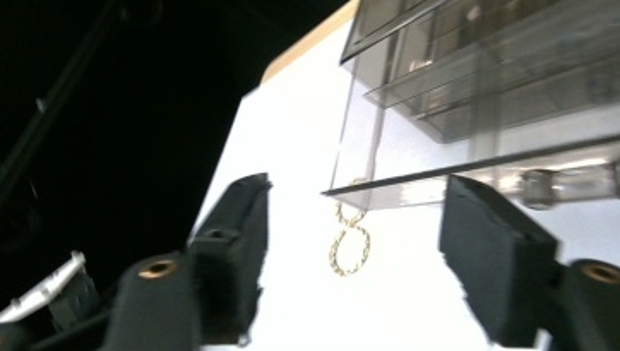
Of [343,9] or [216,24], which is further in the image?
[216,24]

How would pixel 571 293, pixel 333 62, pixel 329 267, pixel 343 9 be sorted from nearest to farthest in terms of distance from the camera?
pixel 571 293 < pixel 329 267 < pixel 333 62 < pixel 343 9

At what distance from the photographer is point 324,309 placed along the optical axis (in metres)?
0.301

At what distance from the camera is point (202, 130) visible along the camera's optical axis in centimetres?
138.5

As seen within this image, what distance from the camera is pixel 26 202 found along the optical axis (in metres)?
0.998

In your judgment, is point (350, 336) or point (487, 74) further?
point (350, 336)

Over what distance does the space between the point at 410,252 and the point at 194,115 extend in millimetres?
1267

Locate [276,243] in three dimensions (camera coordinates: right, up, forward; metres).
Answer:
(-0.036, -0.074, 0.406)

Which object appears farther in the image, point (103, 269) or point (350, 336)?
point (103, 269)

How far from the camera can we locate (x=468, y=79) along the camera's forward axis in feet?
0.666

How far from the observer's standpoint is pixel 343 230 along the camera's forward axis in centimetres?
32.3

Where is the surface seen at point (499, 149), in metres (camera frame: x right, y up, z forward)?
(0.118, 0.016, 0.229)

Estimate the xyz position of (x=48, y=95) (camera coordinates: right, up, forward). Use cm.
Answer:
(-76.4, 23.6, 109.8)

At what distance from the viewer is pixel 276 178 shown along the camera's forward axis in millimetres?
476

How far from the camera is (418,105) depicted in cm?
23.5

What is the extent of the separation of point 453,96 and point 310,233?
0.639 feet

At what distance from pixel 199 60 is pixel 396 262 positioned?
1.379 meters

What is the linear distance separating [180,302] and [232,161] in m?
0.599

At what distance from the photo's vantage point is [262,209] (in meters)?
0.097

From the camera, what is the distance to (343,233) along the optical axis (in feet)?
1.051

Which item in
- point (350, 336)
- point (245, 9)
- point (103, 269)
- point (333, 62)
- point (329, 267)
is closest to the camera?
point (350, 336)

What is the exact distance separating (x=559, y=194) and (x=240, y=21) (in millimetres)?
1506

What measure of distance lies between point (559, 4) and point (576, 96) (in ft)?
0.204
